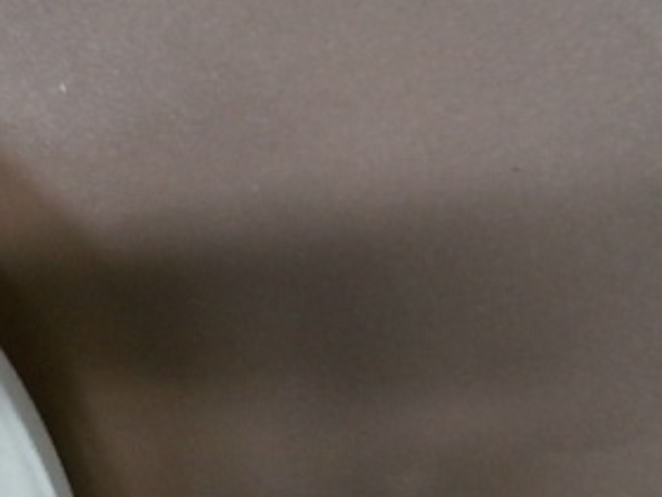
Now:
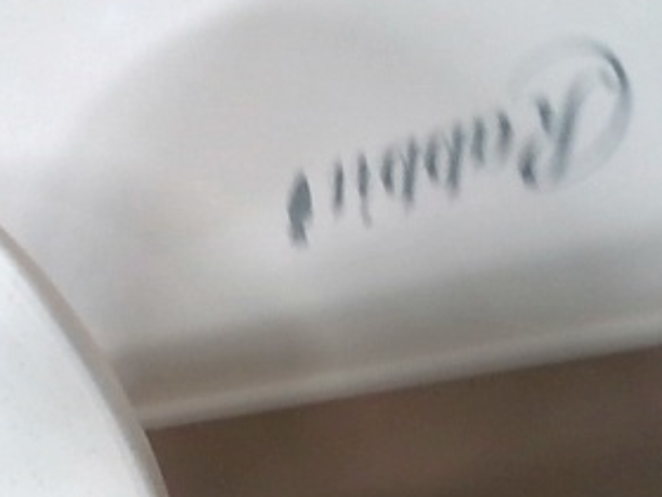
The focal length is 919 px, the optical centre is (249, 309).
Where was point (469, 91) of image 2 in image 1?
out of view
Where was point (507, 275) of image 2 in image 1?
out of view
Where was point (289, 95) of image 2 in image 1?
out of view
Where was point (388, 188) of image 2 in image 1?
out of view
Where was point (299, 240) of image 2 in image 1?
out of view
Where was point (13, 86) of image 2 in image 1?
out of view
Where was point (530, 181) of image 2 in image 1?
out of view
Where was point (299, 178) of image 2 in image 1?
out of view
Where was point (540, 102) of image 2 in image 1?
out of view
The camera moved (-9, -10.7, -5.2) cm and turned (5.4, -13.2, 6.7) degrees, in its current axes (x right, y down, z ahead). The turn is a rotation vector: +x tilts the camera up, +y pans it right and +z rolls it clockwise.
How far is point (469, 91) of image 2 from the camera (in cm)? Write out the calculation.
Match in image 1: out of view, so can't triangulate
Estimated depth: about 20.7 cm
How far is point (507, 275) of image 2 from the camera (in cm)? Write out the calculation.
Match in image 1: out of view, so can't triangulate
Estimated depth: about 21.1 cm
